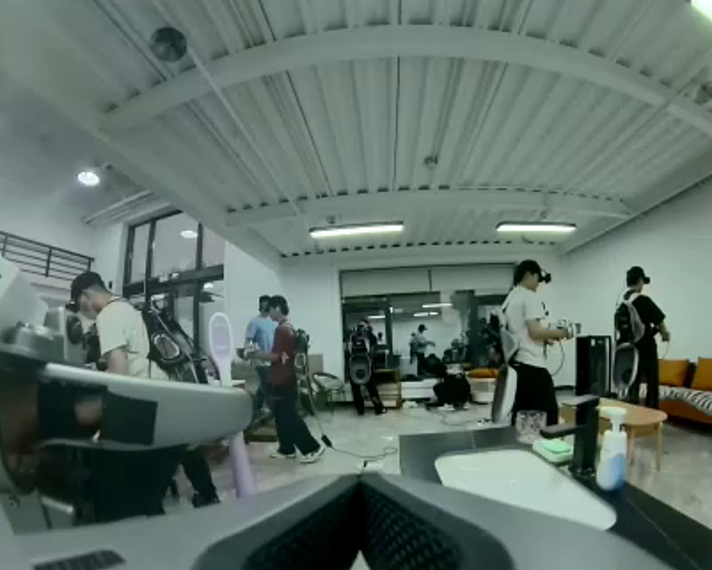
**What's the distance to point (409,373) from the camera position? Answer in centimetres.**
475cm

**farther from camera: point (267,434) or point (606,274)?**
point (606,274)

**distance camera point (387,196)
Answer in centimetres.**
325cm

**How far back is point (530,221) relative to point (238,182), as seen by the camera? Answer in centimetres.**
104cm

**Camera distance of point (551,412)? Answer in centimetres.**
150cm

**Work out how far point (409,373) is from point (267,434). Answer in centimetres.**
291cm

